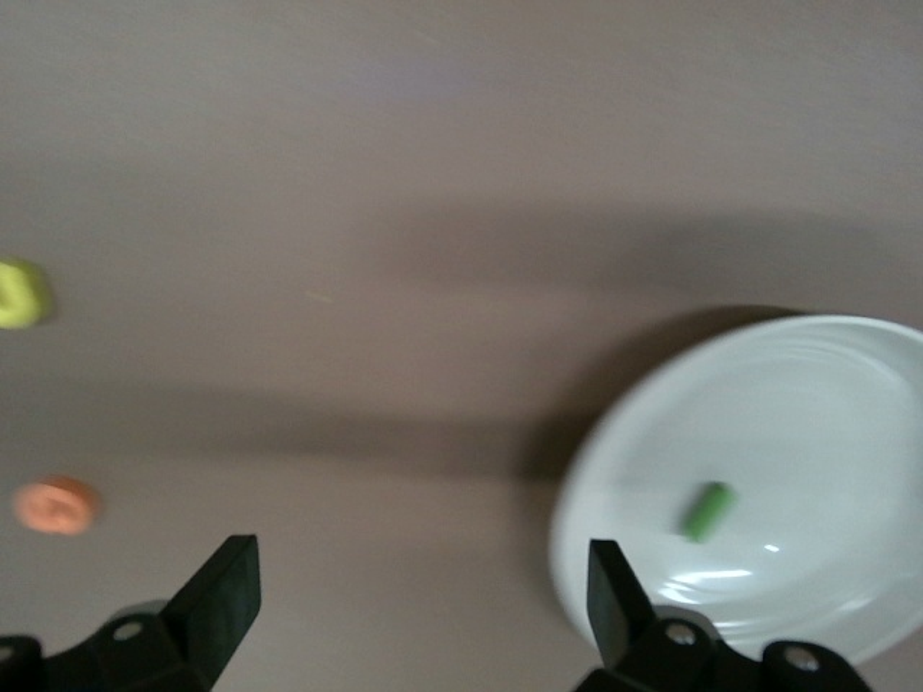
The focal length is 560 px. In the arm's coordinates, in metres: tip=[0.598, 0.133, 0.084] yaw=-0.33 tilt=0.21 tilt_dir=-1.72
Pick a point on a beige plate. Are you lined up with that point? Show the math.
Beige plate: pixel (808, 476)
Where the gripper would land: (430, 419)
Offset right in the picture: about 0.177 m
Offset up in the picture: about -0.035 m
Picture right, in the arm's axes = (cos(yaw), sin(yaw)) = (cos(-0.33), sin(-0.33)) = (0.946, -0.324)
Picture up, in the arm's axes = (-sin(yaw), cos(yaw)) = (0.324, 0.946)
Move = offset right * picture right + offset up * picture up = 0.177 * (0.946, -0.324) + (-0.035) * (0.324, 0.946) = (0.156, -0.090) m
Goal = tip + move = (0.598, 0.133) + (0.156, -0.090) = (0.754, 0.043) m
Distance to move = sqrt(0.156^2 + (-0.090)^2) = 0.180 m
Lined up (within 0.02 m)? 0.180 >= 0.02, so no
